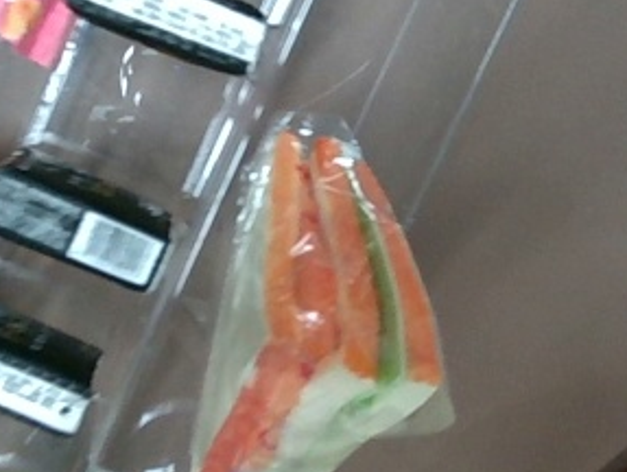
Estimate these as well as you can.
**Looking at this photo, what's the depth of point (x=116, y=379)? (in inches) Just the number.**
19.0

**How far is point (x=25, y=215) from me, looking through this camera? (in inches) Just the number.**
12.6

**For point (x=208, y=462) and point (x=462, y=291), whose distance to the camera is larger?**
point (x=462, y=291)

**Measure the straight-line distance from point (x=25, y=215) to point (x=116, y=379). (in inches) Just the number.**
7.3

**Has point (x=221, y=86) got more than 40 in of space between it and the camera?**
No

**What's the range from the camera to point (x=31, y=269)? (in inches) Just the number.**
18.0

